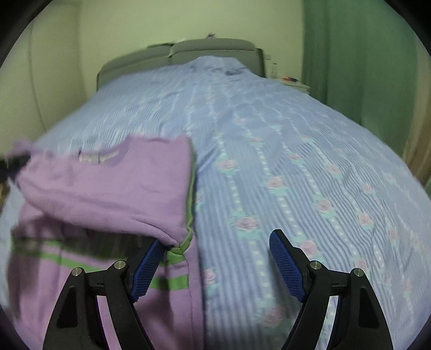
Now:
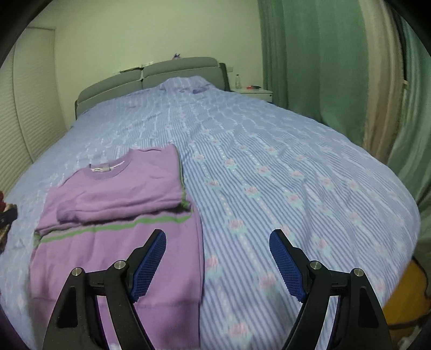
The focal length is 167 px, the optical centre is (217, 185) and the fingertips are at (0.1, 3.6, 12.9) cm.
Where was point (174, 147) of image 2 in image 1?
[189, 141]
